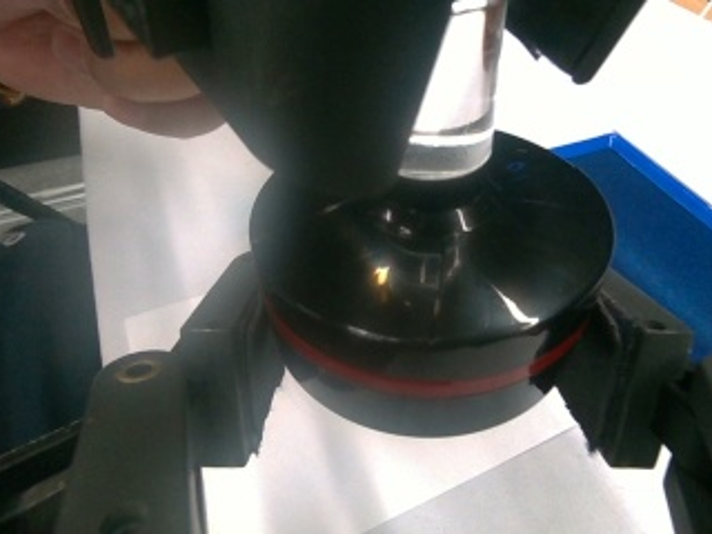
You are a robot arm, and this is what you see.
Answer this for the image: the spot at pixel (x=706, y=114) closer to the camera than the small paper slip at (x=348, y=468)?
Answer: nope
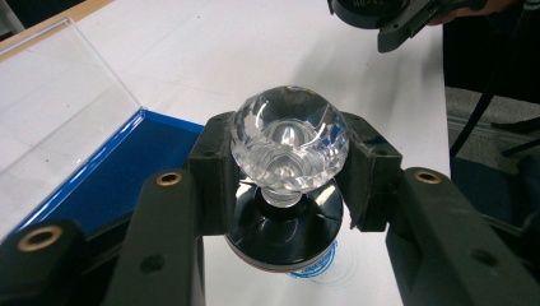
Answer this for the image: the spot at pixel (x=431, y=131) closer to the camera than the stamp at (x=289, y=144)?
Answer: nope
